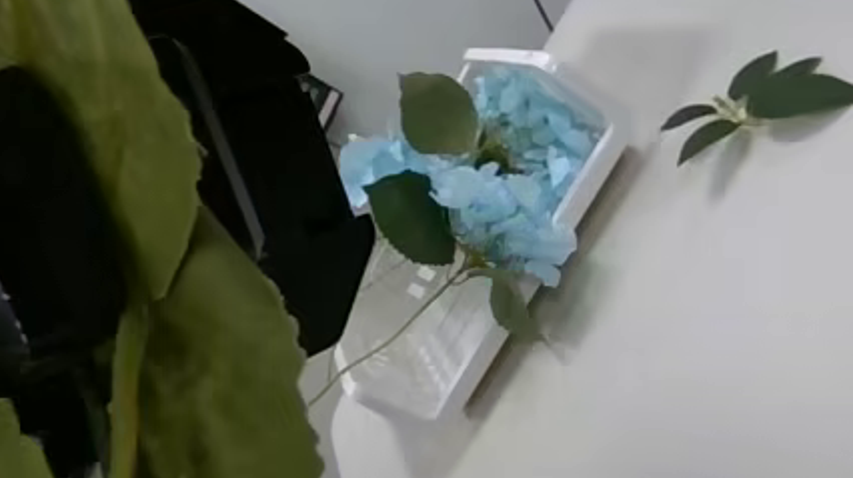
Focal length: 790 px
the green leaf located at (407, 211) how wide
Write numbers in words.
Six centimetres
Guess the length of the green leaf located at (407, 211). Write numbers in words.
Nine centimetres
